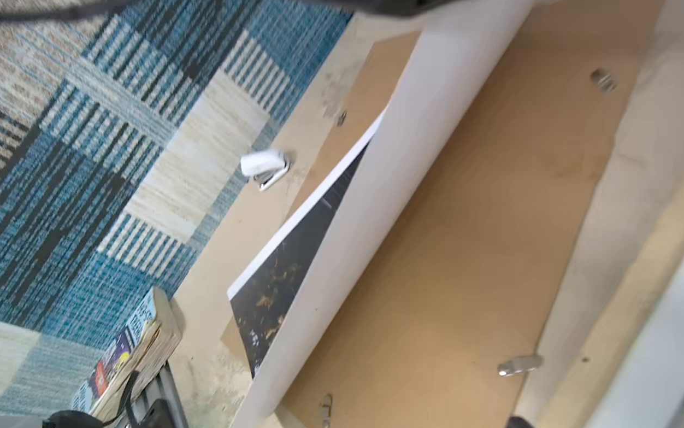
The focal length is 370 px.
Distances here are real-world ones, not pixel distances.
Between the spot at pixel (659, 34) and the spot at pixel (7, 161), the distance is 68.2cm.
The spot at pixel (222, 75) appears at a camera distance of 58.4cm.
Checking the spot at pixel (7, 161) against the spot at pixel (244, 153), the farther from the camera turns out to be the spot at pixel (244, 153).
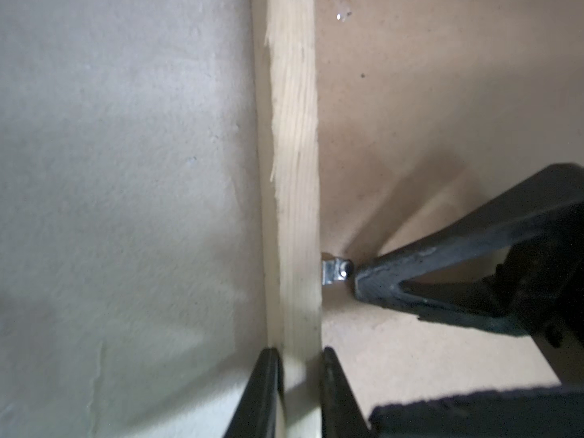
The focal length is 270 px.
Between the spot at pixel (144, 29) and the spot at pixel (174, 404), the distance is 11.5cm.
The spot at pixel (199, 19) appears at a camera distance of 8.1cm.
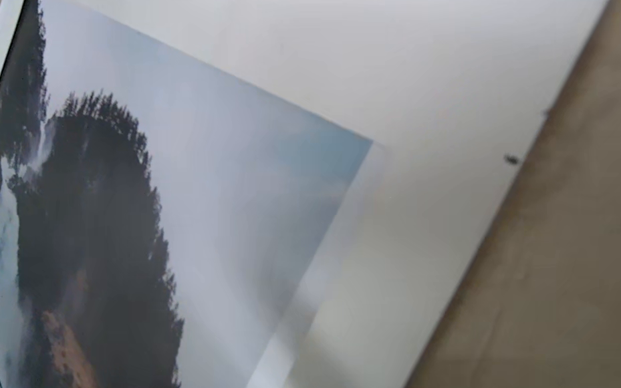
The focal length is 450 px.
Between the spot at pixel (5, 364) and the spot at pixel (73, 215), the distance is 9.4cm.
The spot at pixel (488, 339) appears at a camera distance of 10.0cm.
